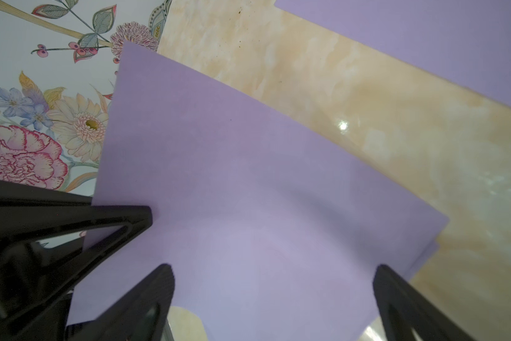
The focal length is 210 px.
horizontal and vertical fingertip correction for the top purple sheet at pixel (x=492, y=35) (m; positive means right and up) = [0.104, 0.094]
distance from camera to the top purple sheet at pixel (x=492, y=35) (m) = 0.099
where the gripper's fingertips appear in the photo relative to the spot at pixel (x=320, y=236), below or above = below
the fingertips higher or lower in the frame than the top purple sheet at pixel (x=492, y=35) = lower
